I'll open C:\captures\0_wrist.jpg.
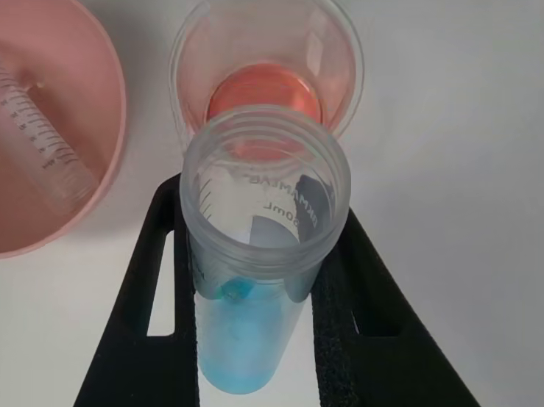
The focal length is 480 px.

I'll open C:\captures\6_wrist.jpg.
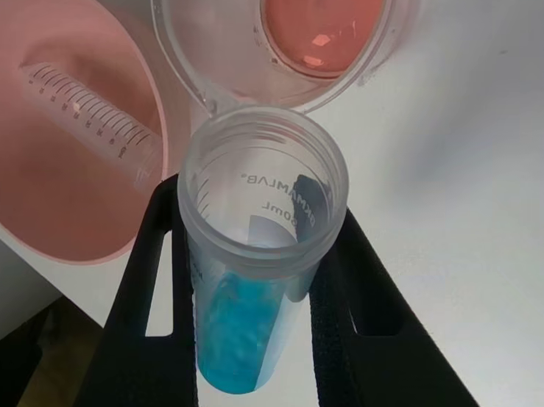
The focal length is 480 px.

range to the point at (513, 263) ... 26.1 centimeters
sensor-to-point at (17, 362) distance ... 104.3 centimeters
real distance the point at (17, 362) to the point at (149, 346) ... 118.3 centimeters
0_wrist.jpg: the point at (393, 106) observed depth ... 30.9 centimeters
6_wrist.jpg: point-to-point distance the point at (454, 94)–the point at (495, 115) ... 2.1 centimeters
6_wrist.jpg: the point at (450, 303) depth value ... 27.8 centimeters
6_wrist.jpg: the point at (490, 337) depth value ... 27.7 centimeters
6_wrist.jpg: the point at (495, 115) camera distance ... 24.1 centimeters
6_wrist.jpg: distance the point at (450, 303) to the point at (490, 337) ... 2.7 centimeters
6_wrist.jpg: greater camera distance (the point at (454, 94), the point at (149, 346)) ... The point at (454, 94)
